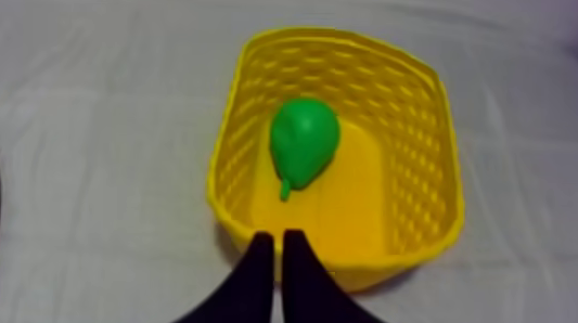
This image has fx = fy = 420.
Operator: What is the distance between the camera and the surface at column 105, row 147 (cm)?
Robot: 37.4 cm
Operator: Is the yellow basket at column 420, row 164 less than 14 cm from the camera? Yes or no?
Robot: No
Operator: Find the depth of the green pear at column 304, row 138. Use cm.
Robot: 35.3 cm
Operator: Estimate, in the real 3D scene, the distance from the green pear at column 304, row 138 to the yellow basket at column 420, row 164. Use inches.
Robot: 4.1 in
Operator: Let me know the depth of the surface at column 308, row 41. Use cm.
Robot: 36.5 cm
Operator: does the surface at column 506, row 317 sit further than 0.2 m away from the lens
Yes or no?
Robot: Yes
